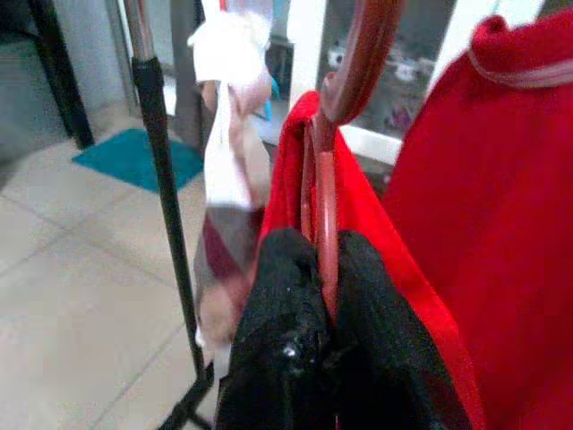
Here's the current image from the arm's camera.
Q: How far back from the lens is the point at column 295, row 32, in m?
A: Roughly 0.767 m.
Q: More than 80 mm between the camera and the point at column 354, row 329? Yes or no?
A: No.
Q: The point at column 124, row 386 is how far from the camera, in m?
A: 0.849 m.
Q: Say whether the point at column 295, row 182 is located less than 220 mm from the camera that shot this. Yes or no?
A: Yes.
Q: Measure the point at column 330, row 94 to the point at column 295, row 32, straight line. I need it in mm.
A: About 783 mm apart.
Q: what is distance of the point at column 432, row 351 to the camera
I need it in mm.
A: Somewhere near 61 mm.
